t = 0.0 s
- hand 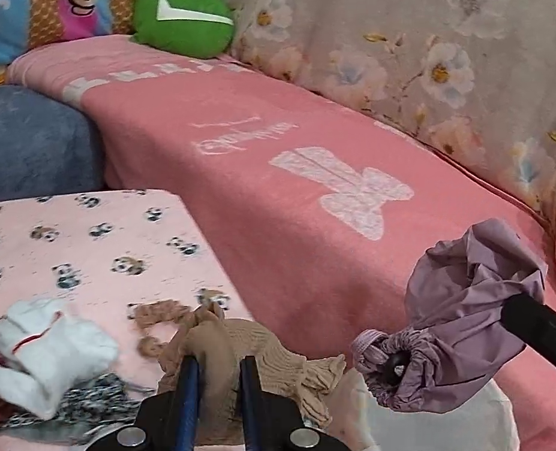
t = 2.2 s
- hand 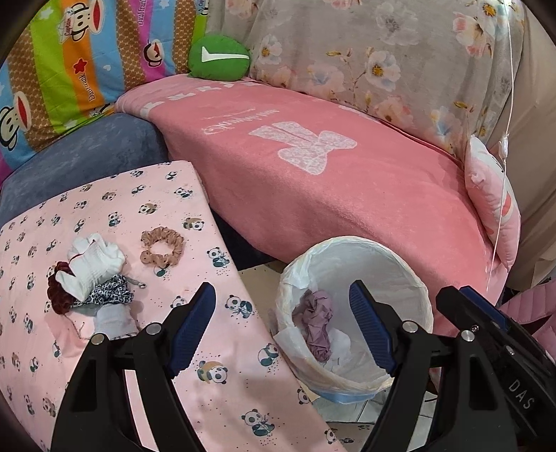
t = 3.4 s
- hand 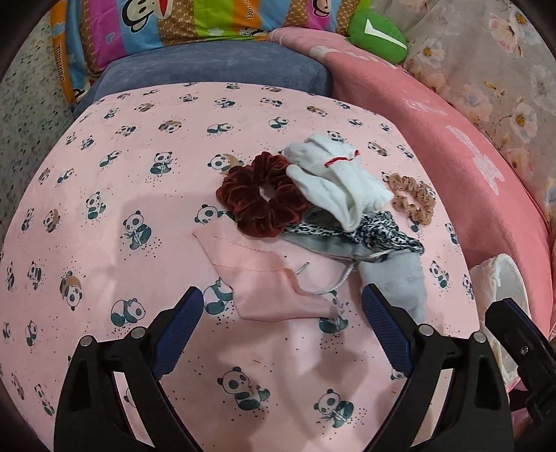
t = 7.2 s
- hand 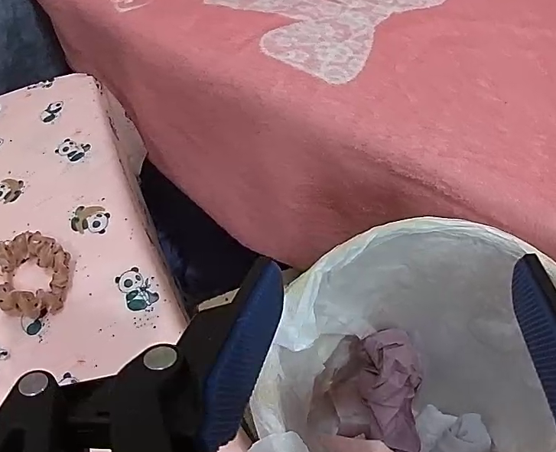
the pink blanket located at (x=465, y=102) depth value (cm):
38.6
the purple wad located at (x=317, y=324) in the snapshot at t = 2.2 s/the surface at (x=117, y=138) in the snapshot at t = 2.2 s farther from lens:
surface at (x=117, y=138) in the snapshot at t = 2.2 s
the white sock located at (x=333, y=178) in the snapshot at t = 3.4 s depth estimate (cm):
16.1
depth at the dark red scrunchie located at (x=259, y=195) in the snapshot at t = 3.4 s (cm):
16.7
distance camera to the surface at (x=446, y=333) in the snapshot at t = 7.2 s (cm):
43.1
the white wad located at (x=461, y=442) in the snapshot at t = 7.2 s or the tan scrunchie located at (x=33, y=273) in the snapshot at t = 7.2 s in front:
tan scrunchie
